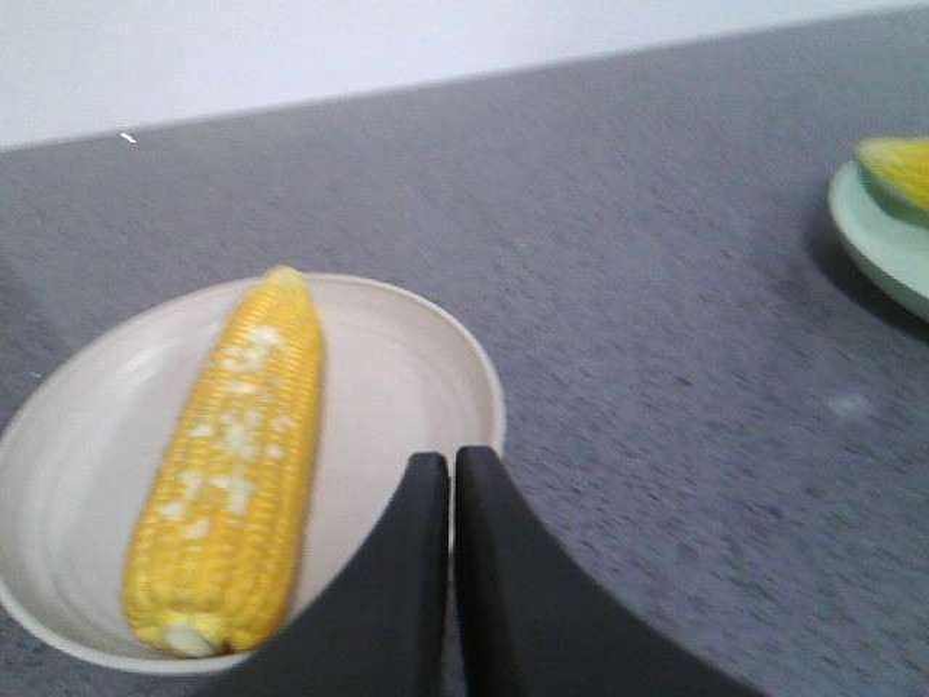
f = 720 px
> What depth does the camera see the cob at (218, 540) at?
20 cm
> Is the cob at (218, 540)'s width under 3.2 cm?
No
